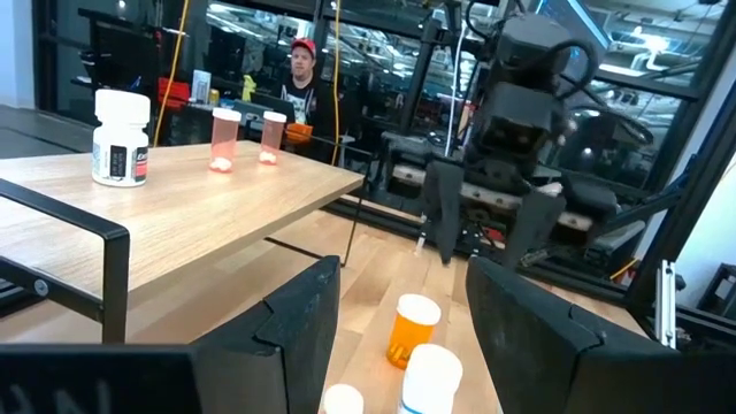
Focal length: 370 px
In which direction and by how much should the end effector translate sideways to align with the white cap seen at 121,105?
189 mm left
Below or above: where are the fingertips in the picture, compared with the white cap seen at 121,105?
below
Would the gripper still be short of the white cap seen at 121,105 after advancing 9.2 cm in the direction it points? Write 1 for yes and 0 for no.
1
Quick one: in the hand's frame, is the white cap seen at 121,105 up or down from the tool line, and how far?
36 mm up
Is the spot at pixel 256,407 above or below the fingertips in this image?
below
